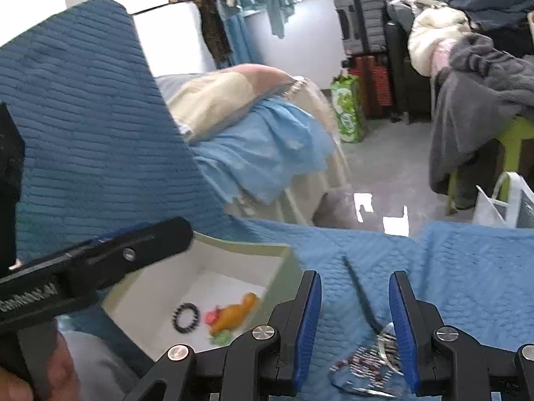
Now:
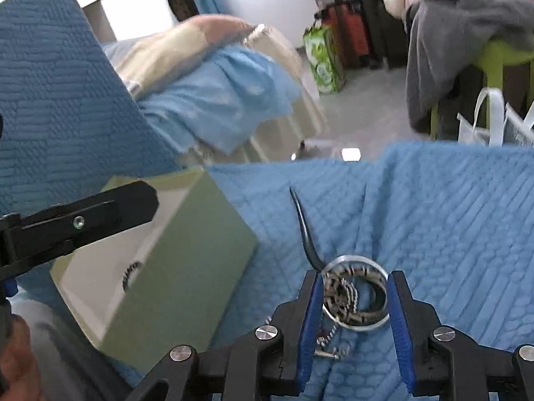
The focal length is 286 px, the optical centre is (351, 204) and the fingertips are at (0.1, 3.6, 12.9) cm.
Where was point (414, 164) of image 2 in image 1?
[449, 245]
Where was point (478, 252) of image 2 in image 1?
[495, 319]
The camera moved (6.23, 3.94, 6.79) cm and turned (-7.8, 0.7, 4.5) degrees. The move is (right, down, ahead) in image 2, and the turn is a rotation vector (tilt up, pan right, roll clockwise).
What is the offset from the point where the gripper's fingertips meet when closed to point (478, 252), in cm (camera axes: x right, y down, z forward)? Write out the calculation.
In image 1: (495, 319)
Lens distortion: too large to triangulate
Estimated depth ~ 23.4 cm
Right of the camera ~ 11.4 cm
Down from the camera ~ 4.3 cm
From the fingertips = (right, down, depth) - fingertips = (11.4, 4.3, 23.4) - (0.1, 3.6, 12.9) = (11.3, 0.7, 10.5) cm
If I closed now, would that point be between the fingertips? no
